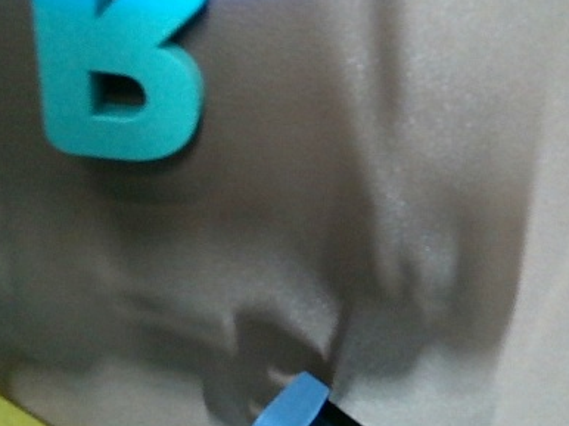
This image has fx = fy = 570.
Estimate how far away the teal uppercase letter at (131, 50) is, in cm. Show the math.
True size ≈ 2.3 cm
Endpoints: (36, 45), (188, 54)
Size in the image = √((188 − 36)² + (54 − 45)²) = 152 px
Distance = focal length × true size / size in the image = 570 × 2.3 / 152 = 8.6 cm
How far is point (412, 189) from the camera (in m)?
0.12
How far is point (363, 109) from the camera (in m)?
0.10
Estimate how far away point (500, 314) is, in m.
0.13
